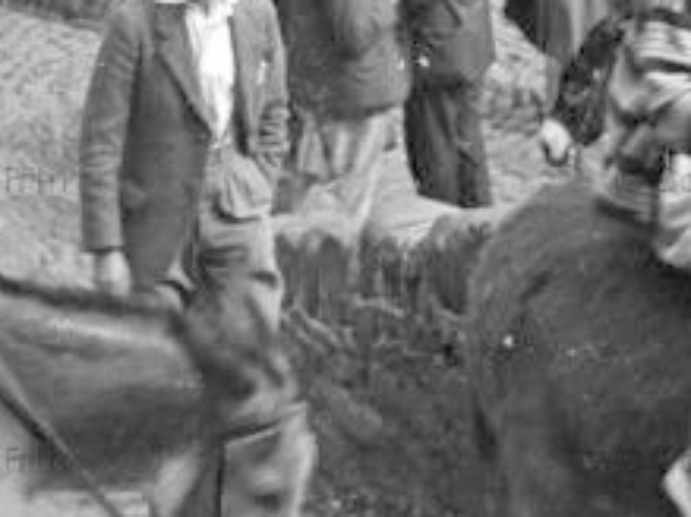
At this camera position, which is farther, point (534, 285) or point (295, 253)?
point (295, 253)

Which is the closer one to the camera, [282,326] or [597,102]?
[282,326]

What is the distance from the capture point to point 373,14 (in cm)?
1594

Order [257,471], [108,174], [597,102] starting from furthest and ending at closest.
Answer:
1. [597,102]
2. [108,174]
3. [257,471]

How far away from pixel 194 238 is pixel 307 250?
26.5 inches

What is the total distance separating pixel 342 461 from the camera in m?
14.0

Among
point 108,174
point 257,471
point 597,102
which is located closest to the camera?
point 257,471

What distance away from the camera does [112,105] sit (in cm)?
1344

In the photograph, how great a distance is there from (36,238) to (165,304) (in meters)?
5.65

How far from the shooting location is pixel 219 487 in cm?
1108

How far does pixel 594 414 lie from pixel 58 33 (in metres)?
8.60

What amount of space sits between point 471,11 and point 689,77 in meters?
5.79

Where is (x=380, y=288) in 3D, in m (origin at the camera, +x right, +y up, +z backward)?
(0.11, -0.09, -13.64)

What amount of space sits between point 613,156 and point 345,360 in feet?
9.32

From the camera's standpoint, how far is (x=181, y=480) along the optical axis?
11.2 m

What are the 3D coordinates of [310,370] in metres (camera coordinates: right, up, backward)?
(-0.11, -0.36, -14.07)

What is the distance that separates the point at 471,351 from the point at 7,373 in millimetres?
1476

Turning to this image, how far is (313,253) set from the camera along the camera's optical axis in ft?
45.9

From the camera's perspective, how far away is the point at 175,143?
13.4 meters

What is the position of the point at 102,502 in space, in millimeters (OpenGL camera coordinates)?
(-621, -625, -11154)

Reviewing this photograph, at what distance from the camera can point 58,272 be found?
53.9ft

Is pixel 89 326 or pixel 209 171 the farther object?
pixel 209 171

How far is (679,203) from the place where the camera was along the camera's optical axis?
1097 centimetres
